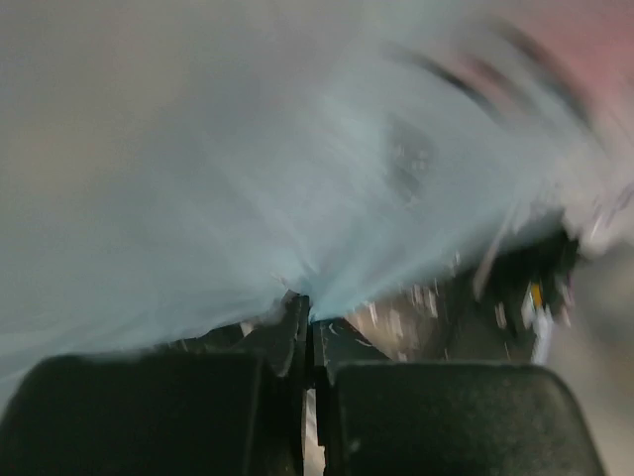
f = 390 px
Q: how far away is pixel (513, 276) from the camera in this shot
A: 23.9 in
Q: Length of the straight line joining pixel (439, 338) and pixel (608, 406)?
A: 10.5 in
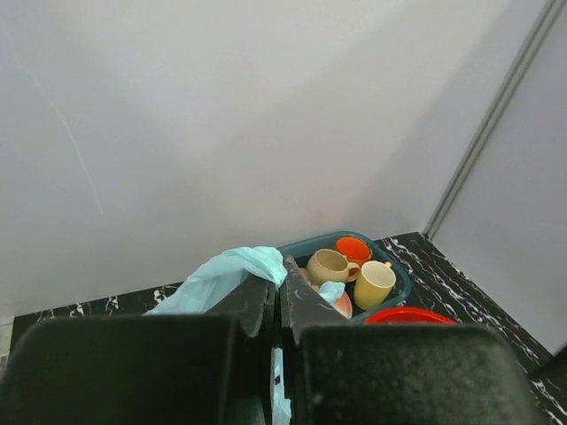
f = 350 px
Q: how far away is pixel (447, 254) from the camera in this shot
A: 42.5 in
Q: Length of the straight line joining pixel (43, 92) and pixel (41, 294)?
A: 16.1 in
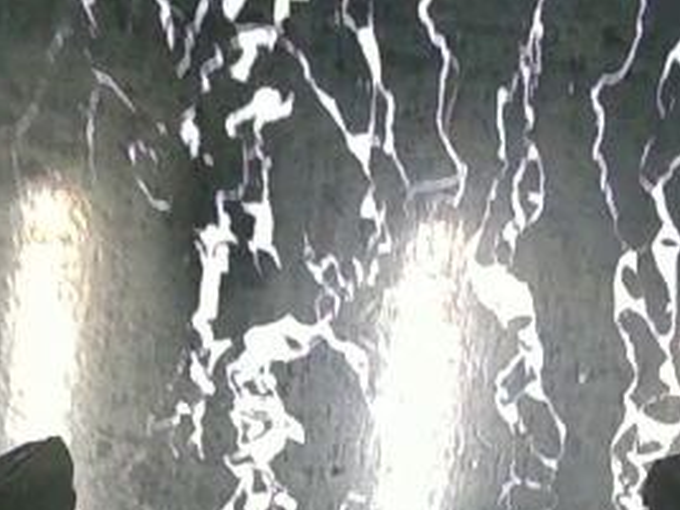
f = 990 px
Q: how far away is pixel (671, 298) from the camera in this shot
A: 13.9 in
Q: Length of the straight line joining pixel (49, 214) and pixel (386, 138)?
A: 4.5 in
